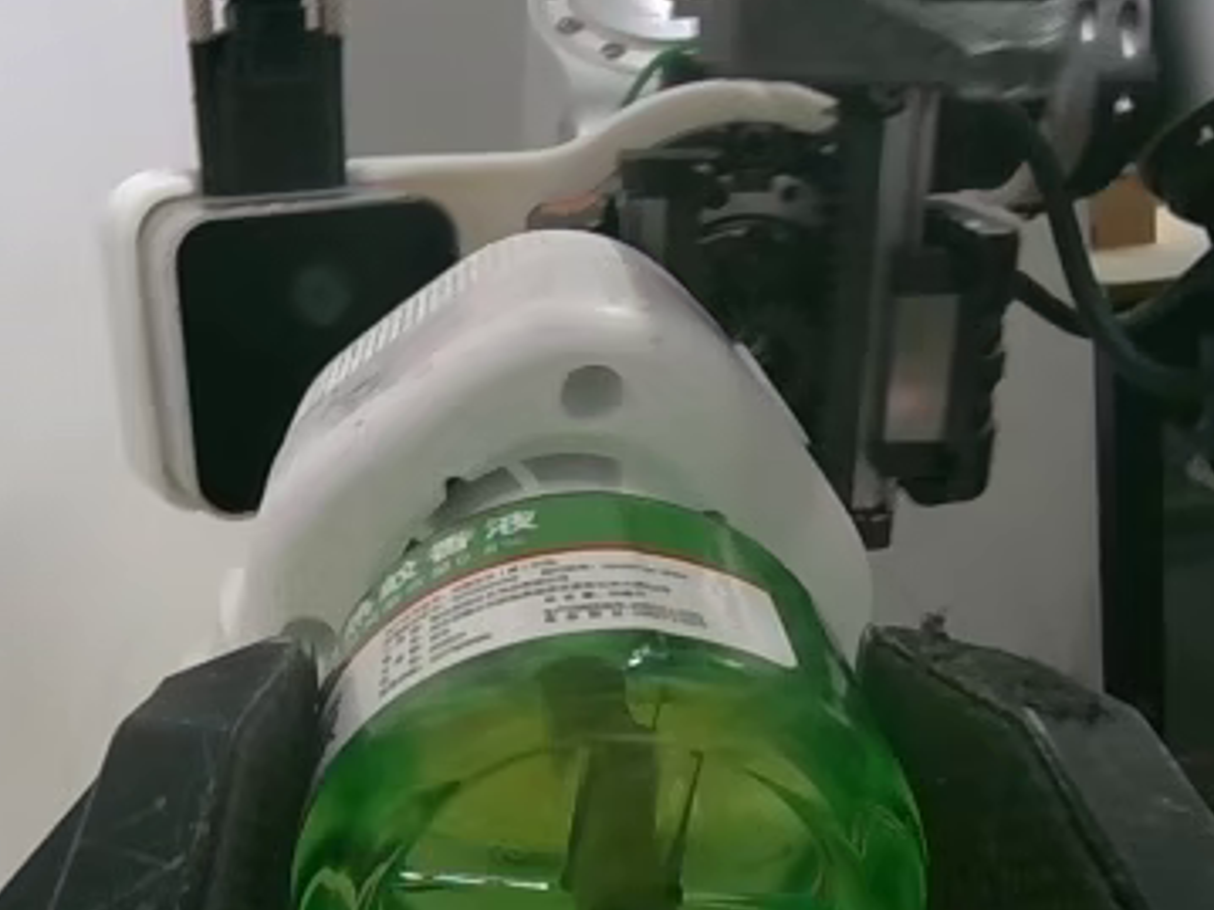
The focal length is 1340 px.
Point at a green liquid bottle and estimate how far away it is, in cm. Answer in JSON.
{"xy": [610, 864], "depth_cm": 8.6}
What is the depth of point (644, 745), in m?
0.082
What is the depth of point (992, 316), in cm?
15.1
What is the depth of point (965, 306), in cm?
14.9
